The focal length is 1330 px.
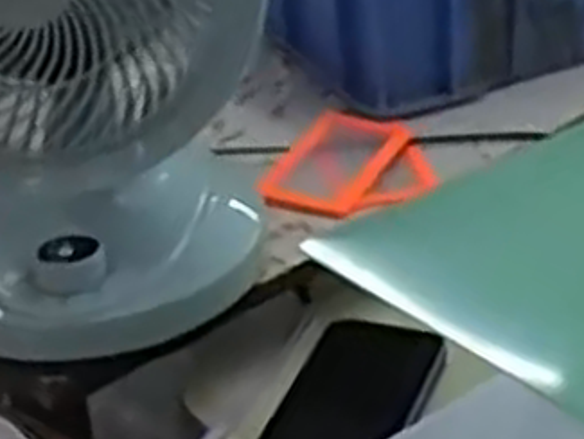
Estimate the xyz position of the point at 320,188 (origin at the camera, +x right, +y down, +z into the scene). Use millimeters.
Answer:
(17, -19, 805)

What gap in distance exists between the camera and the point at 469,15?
0.869 metres

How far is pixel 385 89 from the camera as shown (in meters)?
0.876

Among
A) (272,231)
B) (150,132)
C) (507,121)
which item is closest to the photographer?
(150,132)

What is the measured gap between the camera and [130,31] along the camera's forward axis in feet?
2.065

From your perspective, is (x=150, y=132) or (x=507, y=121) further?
(x=507, y=121)

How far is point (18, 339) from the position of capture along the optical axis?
0.655 m

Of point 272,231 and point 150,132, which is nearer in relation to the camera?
point 150,132

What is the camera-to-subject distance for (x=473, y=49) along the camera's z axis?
0.885m

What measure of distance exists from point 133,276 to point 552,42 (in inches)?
14.94

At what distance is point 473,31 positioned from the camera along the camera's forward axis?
877 mm

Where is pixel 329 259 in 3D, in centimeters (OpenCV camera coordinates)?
(1.9, 2.0, 67.1)

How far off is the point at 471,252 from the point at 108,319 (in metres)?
0.189

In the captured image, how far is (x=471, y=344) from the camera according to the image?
699 mm

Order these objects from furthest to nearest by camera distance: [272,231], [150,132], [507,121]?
[507,121] → [272,231] → [150,132]

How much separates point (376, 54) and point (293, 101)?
0.094 meters

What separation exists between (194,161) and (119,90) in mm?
178

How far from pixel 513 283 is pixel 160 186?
0.627 ft

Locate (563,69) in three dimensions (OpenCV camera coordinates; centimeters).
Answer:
(18.5, -10.3, 92.5)

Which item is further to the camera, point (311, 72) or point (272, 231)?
point (311, 72)

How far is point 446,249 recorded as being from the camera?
69.2cm

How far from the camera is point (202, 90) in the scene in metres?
0.626

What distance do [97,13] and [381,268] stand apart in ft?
0.633
